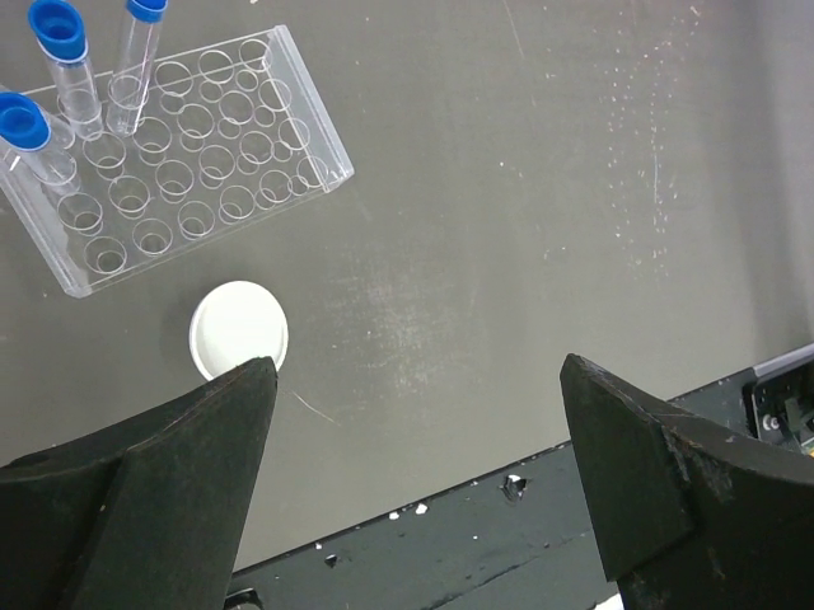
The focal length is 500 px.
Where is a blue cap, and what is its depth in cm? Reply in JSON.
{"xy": [23, 126], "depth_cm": 14.9}
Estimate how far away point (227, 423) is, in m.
0.11
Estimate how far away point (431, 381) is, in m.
0.29
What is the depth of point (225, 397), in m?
0.11
